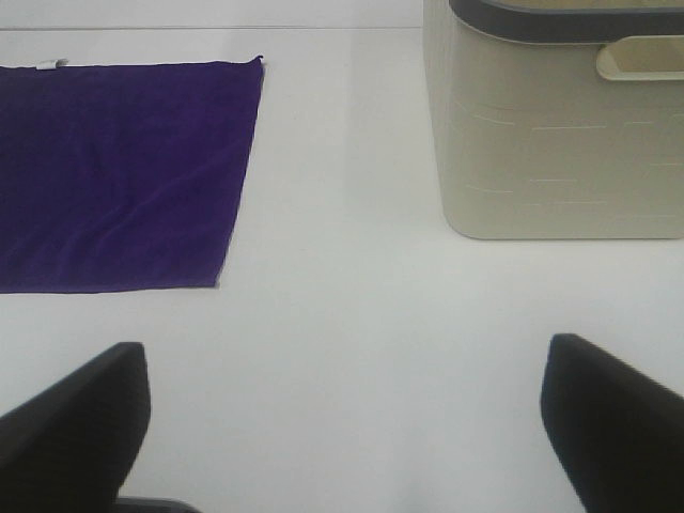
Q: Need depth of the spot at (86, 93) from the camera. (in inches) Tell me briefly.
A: The estimated depth of the spot at (86, 93) from the camera is 23.4 in.
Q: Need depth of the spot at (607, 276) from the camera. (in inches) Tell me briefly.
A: The estimated depth of the spot at (607, 276) from the camera is 16.9 in.
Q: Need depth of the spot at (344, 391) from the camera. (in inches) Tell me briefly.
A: The estimated depth of the spot at (344, 391) from the camera is 14.7 in.
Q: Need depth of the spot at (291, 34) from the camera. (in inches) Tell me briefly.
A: The estimated depth of the spot at (291, 34) from the camera is 26.8 in.
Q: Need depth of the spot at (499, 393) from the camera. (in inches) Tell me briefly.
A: The estimated depth of the spot at (499, 393) from the camera is 14.6 in.
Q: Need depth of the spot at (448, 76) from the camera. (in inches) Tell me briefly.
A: The estimated depth of the spot at (448, 76) from the camera is 14.8 in.
